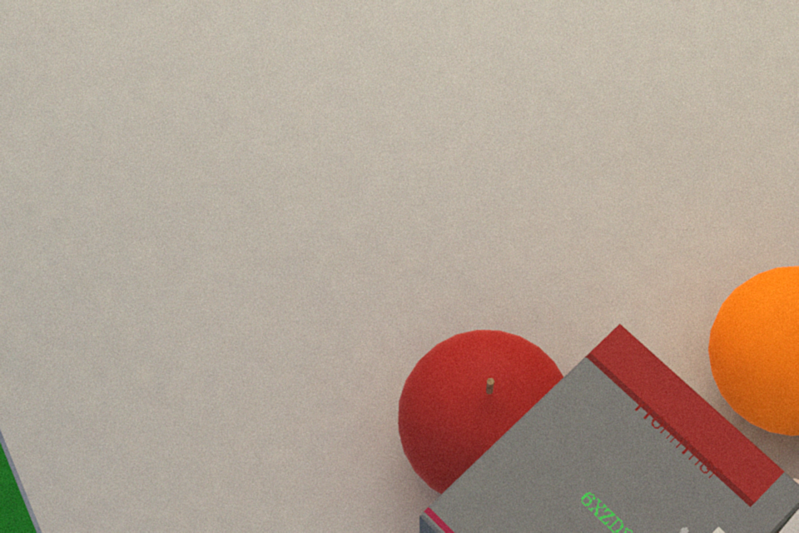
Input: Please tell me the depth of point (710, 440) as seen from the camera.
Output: Roughly 382 mm.
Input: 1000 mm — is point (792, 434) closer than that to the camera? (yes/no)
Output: Yes.
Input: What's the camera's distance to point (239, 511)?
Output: Roughly 598 mm.
